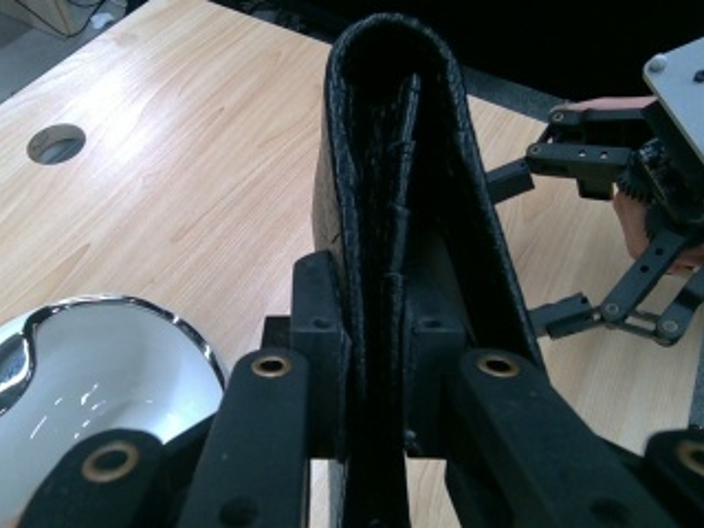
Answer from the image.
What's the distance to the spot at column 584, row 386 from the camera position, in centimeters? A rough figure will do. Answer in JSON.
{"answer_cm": 32}
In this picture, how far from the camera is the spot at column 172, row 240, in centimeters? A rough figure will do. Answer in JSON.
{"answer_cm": 35}
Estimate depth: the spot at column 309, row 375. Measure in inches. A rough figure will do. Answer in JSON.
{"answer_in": 3}
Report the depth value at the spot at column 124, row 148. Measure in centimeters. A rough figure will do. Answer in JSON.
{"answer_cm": 39}
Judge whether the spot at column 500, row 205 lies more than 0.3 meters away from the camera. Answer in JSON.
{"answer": true}
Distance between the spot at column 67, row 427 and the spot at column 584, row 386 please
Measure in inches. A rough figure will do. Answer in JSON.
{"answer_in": 12}
